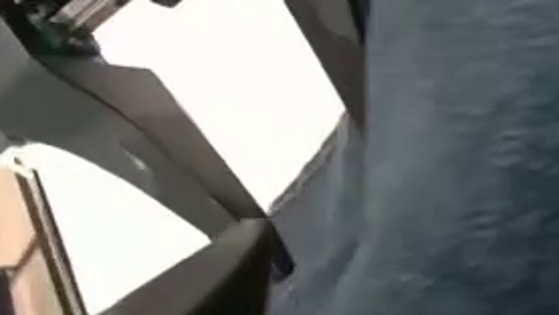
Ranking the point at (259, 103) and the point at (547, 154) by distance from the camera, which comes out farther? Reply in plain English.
The point at (259, 103) is more distant.
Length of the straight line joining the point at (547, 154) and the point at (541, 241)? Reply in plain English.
1.0 cm
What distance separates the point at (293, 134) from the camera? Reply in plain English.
About 35.0 cm.
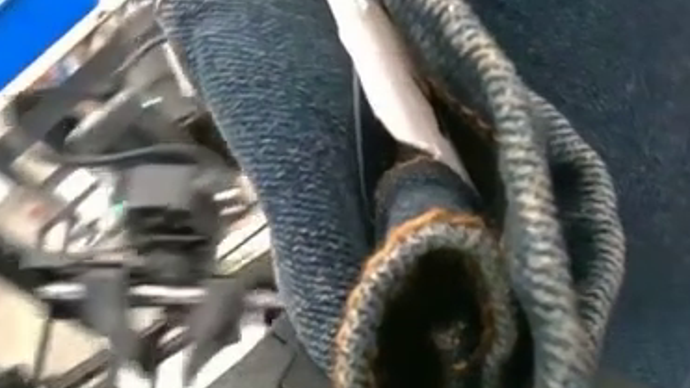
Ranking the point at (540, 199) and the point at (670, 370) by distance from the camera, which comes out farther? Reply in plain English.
The point at (670, 370) is more distant.
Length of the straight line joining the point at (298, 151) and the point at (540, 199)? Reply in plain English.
3.3 cm
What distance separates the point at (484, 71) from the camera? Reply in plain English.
About 7.2 cm.
